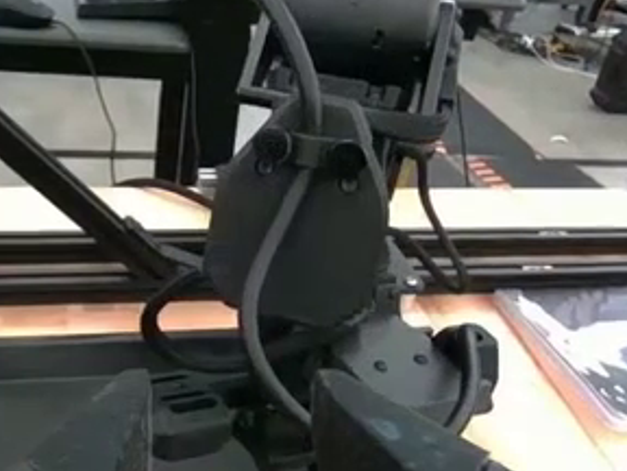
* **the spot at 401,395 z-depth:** 268 mm
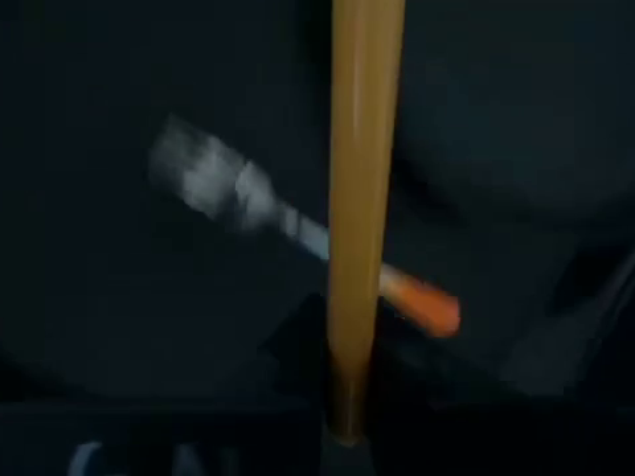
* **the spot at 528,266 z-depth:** 259 mm
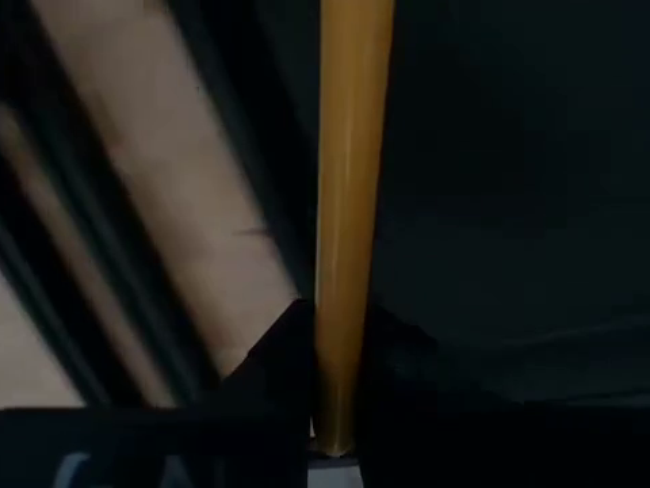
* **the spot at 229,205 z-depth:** 180 mm
